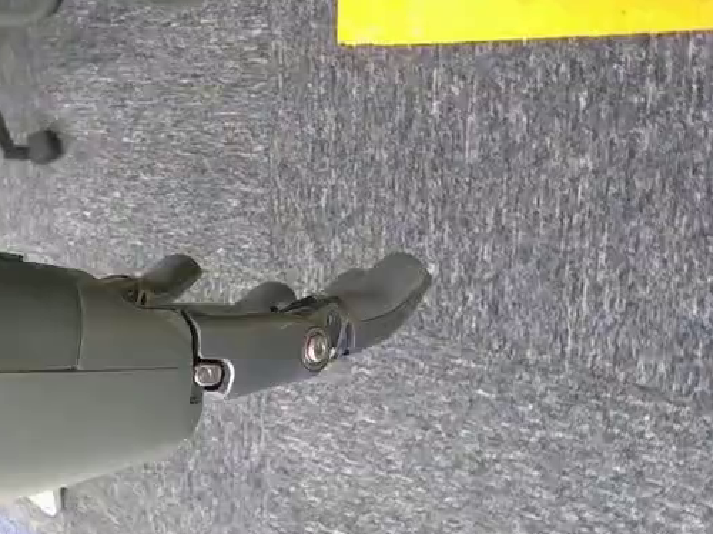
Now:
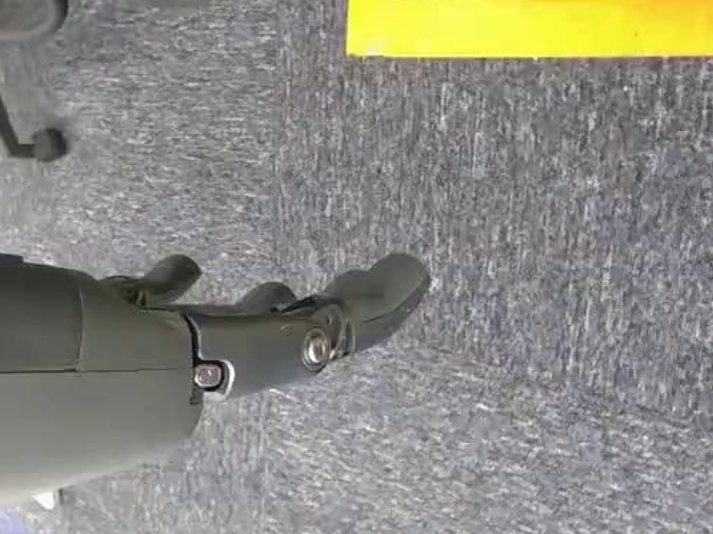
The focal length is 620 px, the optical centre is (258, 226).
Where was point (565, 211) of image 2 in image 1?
[559, 192]
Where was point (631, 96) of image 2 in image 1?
[620, 73]
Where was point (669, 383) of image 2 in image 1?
[668, 361]
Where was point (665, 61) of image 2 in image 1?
[653, 38]
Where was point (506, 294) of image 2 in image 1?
[503, 277]
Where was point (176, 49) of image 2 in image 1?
[168, 46]
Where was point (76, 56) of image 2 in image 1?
[70, 57]
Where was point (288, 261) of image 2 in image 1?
[285, 253]
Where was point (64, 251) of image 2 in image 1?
[62, 253]
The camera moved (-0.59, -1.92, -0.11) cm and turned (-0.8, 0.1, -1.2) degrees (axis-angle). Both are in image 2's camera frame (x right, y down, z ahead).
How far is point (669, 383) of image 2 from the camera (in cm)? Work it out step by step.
Same point in image 1: (668, 361)
Lens distortion: small
With the camera's turn undone = (668, 361) rotated by (0.8, -0.1, 1.2) degrees = (662, 360)
Disparity in y = 360 - 383 = -23 px
Pixels from centre = 360 - 226 = 134 px
Depth = (focal length * move down - pixels from centre * move ahead) / disparity = (620 * (-1.92) - 134 * (-0.11)) / (-23) = (-1190.4 - (-14.74)) / (-23) = -1175.66 / (-23) = 51.1 cm
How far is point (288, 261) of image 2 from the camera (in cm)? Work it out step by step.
Same point in image 1: (285, 253)
Lens distortion: small
With the camera's turn undone = (285, 253) rotated by (0.8, -0.1, 1.2) degrees = (283, 245)
Disparity in y = 245 - 261 = -16 px
Pixels from centre = 245 - 226 = 19 px
Depth = (focal length * move down - pixels from centre * move ahead) / disparity = (620 * (-1.92) - 19 * (-0.11)) / (-16) = (-1190.4 - (-2.09)) / (-16) = -1188.31 / (-16) = 74.3 cm
